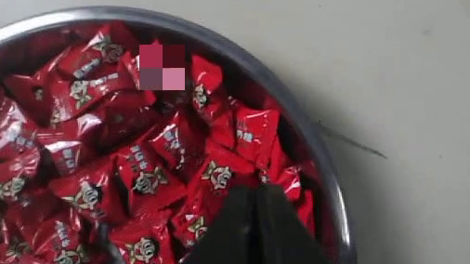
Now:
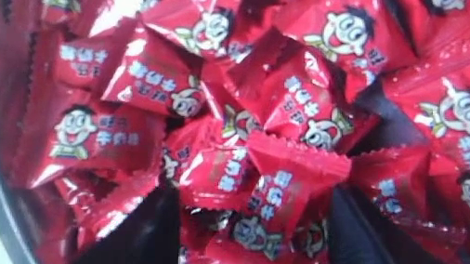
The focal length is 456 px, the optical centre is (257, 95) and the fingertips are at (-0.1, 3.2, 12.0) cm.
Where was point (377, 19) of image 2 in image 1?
[105, 192]
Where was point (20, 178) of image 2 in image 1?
out of view
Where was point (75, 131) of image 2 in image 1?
out of view
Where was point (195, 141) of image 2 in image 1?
out of view
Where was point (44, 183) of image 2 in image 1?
out of view
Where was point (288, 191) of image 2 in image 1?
out of view
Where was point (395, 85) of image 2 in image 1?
[113, 233]
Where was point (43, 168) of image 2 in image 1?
out of view
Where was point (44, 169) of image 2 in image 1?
out of view
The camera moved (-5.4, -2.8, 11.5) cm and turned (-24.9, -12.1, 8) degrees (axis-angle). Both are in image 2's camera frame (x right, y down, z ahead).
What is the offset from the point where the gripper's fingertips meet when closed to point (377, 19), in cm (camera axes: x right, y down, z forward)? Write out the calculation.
Same point in image 1: (105, 192)
Lens distortion: small
Without the rotation = (105, 192) rotated by (24.9, 12.1, -8) degrees = (208, 4)
Shift in x = 208 - 377 = -169 px
Pixels from centre = 208 - 257 = -49 px
Depth = (focal length · move right - pixels from centre · move ahead) / shift = (456 · (-5.4) - (-49) · 11.5) / (-169) = (-2462.4 - (-563.5)) / (-169) = -1898.9 / (-169) = 11.2 cm
Right of the camera = (x - centre x) · depth / focal length = (377 - 257) · 11.2 / 456 = 2.9 cm
Down from the camera = (y - centre y) · depth / focal length = (19 - 95) · 11.2 / 456 = -1.9 cm
Offset = (right, down, depth) - fingertips = (2.9, -1.9, 11.2) - (-0.1, 3.2, 12.0) = (3.0, -5.1, -0.8) cm
Is that point where the fingertips would close? no
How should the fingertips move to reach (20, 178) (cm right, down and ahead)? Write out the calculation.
Same point in image 1: out of view, so can't triangulate
Estimated depth ≈ 13.5 cm
Right of the camera = (x - centre x) · depth / focal length = (20 - 257) · 13.5 / 456 = -7.0 cm
Down from the camera = (y - centre y) · depth / focal length = (178 - 95) · 13.5 / 456 = 2.5 cm
Offset = (right, down, depth) - fingertips = (-7.0, 2.5, 13.5) - (-0.1, 3.2, 12.0) = (-6.9, -0.7, 1.5) cm
Is that point where the fingertips would close? no
